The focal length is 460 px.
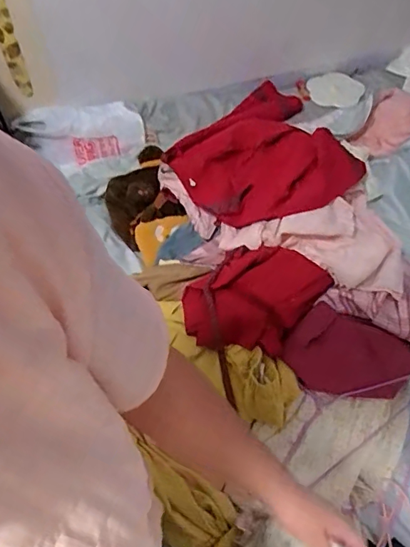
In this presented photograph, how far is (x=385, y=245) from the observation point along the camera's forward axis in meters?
0.96

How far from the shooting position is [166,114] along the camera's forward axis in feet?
3.90

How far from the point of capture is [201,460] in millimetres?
411

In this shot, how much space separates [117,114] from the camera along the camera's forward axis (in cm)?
117.6

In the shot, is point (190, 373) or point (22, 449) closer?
point (22, 449)

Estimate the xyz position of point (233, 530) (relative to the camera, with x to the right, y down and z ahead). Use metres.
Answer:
(0.048, 0.424, 0.678)

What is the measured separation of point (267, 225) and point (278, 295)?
156 millimetres

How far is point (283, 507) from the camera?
0.42 metres

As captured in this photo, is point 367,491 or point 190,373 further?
point 367,491

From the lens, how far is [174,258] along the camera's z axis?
1012 millimetres

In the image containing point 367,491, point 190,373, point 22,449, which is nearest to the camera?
point 22,449

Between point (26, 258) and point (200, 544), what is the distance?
660mm

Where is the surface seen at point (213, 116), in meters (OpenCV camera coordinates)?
(0.025, -0.361, 1.222)

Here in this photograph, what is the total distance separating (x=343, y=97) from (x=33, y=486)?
1275 mm

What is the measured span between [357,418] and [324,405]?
2.93 inches

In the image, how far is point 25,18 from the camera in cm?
101.6

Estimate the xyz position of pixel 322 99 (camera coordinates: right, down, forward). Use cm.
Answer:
(30.9, -42.9, 130.3)

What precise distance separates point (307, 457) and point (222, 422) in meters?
0.41

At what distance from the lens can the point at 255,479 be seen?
0.42 m

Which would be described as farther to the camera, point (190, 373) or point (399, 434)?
point (399, 434)

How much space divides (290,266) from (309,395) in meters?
0.25

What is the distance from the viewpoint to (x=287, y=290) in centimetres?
84.8

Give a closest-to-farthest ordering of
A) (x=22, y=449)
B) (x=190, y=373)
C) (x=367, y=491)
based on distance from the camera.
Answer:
1. (x=22, y=449)
2. (x=190, y=373)
3. (x=367, y=491)
